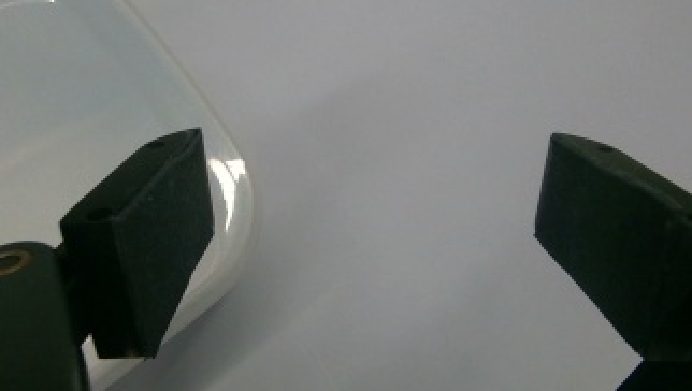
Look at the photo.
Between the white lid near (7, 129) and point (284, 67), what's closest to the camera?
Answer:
white lid near (7, 129)
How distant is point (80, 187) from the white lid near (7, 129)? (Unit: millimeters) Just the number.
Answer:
36
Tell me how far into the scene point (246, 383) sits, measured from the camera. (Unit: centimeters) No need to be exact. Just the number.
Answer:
17
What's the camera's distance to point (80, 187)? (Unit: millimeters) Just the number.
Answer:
173
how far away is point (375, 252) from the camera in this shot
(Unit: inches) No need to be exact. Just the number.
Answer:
8
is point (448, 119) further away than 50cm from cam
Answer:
no
